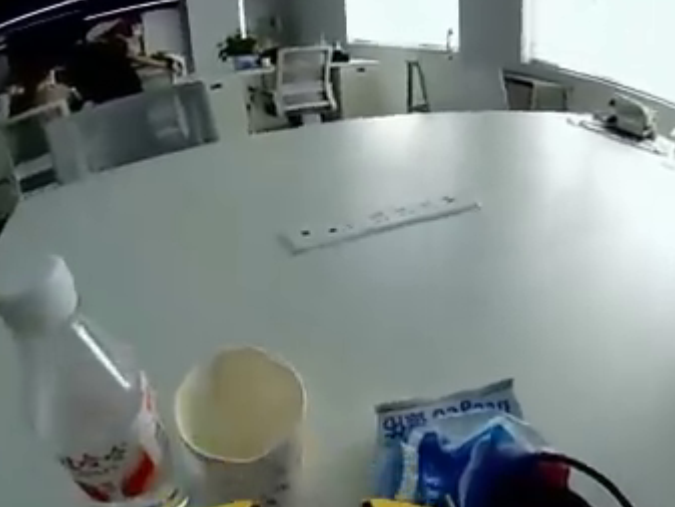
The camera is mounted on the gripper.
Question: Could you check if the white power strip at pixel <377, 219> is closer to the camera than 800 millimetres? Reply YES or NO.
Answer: YES

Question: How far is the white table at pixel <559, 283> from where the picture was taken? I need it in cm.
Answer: 42.1 centimetres

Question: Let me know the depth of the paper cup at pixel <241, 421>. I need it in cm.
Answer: 21.0 centimetres

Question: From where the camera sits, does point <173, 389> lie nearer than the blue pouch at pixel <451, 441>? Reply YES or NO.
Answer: NO

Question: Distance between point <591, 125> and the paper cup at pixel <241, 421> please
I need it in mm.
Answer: 1637 millimetres

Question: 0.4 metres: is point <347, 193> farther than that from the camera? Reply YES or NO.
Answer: YES

